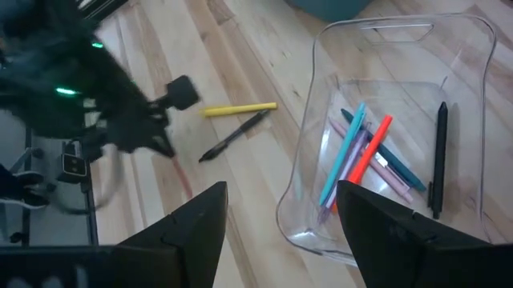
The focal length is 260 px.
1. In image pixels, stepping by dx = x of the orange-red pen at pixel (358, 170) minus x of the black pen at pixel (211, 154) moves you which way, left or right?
right
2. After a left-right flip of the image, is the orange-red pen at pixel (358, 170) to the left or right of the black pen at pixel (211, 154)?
left
